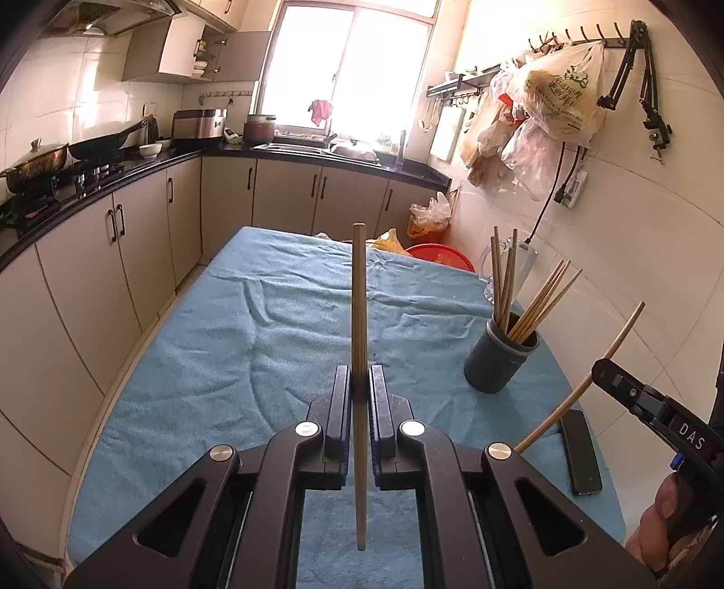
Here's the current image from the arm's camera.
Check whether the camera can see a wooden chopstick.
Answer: yes
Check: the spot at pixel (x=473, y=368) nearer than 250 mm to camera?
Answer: no
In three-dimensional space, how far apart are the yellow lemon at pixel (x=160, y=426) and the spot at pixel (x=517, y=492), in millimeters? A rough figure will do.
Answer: no yellow lemon visible
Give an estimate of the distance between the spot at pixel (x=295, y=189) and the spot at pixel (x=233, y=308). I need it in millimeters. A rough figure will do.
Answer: 1227
